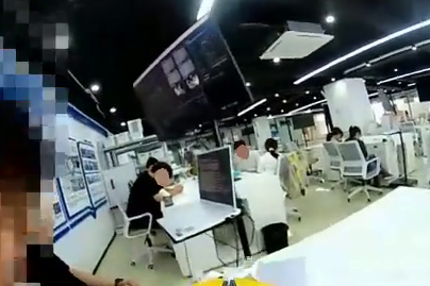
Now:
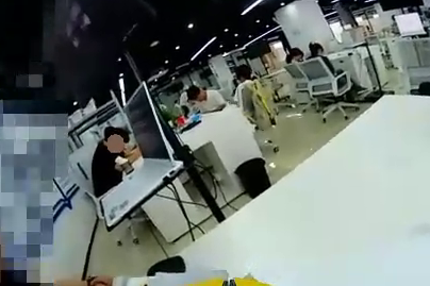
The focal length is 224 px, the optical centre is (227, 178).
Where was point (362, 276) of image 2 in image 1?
out of view
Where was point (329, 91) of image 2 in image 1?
[358, 174]
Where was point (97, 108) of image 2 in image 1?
[143, 138]
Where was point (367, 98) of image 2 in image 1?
[392, 184]
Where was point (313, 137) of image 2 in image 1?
[335, 213]
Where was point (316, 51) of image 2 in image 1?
[354, 134]
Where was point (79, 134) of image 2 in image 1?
[117, 154]
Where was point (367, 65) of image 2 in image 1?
[398, 152]
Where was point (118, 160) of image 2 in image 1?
[162, 191]
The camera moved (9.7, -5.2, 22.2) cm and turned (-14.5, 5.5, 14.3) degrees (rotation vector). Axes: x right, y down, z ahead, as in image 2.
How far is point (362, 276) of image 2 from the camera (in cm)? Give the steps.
Same point in image 1: out of view, so can't triangulate
Estimated depth ≈ 25.0 cm
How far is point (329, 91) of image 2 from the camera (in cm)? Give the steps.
Same point in image 1: (358, 174)
Lens distortion: too large to triangulate
Estimated depth ≈ 243.1 cm
